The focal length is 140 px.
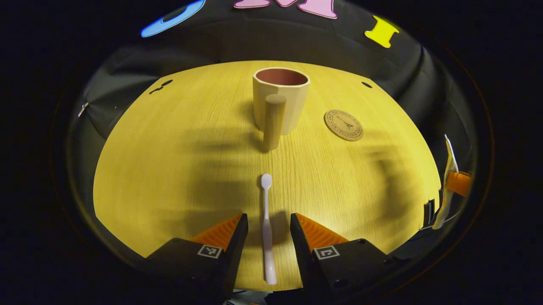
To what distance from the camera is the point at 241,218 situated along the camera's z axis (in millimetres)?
128

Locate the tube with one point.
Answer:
(444,202)

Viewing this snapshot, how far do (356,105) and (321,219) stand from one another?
13.23 inches

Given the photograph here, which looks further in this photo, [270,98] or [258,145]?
[258,145]

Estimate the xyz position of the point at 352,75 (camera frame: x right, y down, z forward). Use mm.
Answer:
(380, -432, 442)

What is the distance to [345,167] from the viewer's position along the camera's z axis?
0.642ft

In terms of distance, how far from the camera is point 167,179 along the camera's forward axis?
16.7cm

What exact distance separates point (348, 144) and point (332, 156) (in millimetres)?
53

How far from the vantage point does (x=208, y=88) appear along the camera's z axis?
29.8 cm

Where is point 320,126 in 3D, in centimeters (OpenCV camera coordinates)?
(9.2, -6.6, 24.0)

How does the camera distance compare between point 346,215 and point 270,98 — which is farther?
point 346,215

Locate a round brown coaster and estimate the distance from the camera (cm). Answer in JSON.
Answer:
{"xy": [343, 125], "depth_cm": 24.6}

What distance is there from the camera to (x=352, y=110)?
0.281 m

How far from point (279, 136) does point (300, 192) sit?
8.9 cm

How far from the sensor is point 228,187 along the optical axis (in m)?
0.171

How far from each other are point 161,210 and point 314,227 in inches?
8.26

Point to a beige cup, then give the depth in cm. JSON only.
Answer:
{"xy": [293, 106], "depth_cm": 16.6}

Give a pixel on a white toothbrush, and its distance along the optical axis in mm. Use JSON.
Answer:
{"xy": [266, 224], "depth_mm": 143}

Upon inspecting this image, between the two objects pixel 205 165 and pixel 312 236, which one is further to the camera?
pixel 205 165

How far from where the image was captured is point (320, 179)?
184 mm

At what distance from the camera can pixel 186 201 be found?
0.154m

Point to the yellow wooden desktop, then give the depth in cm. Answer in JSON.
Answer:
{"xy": [169, 169], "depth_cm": 17.6}
